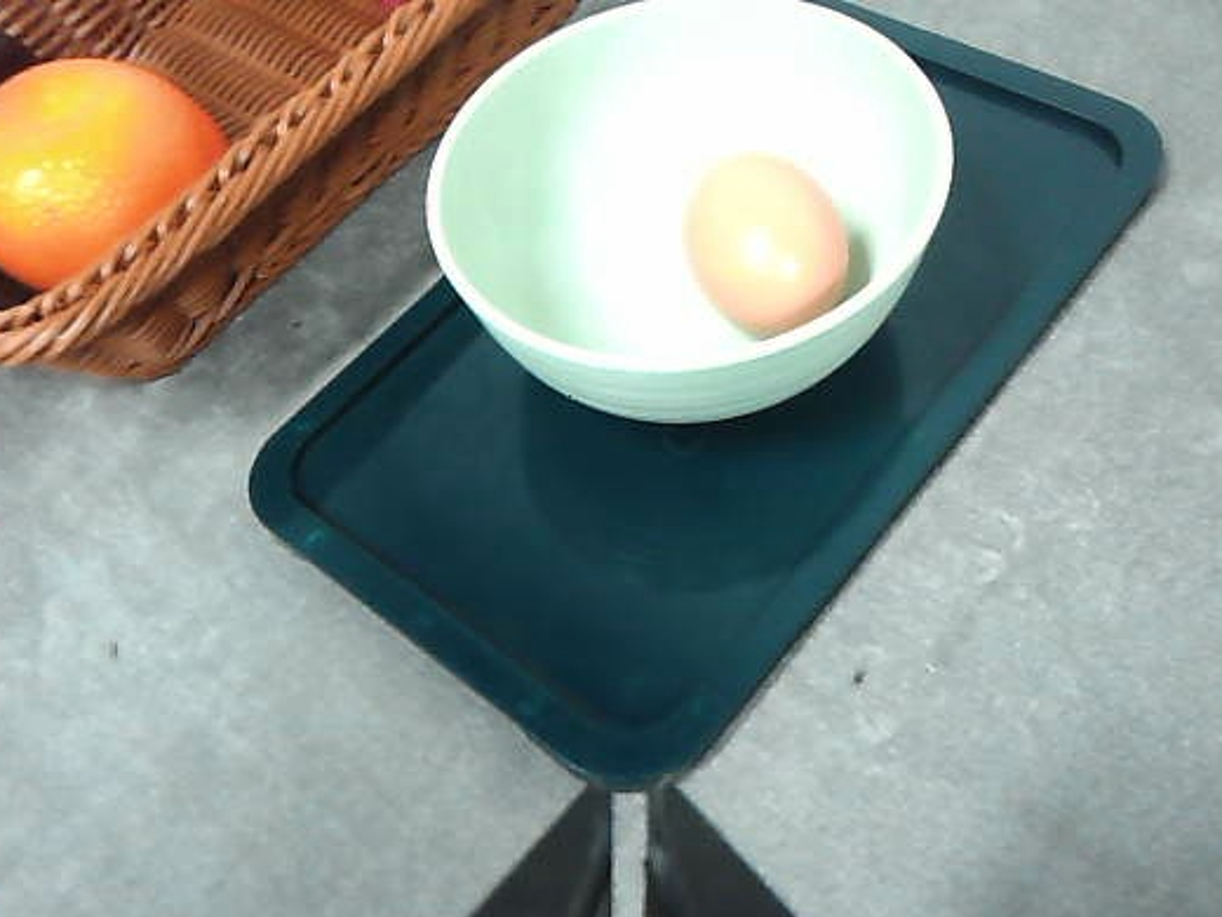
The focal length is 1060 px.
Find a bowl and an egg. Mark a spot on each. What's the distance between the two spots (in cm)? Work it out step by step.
Bowl: at (572, 163), depth ≈ 31.7 cm
Egg: at (764, 233), depth ≈ 28.1 cm
Gap across the image ≈ 6.2 cm
Depth gap = 31.7 - 28.1 = 3.6 cm
Total distance = √(gap across the image² + depth gap²) = √(6.2² + 3.6²) = 7.2 cm
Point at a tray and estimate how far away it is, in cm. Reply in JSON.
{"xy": [614, 574], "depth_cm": 28.6}
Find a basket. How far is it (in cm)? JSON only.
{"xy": [327, 92], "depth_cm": 31.1}
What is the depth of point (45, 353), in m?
0.285
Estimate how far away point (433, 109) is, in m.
0.368
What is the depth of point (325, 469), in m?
0.315
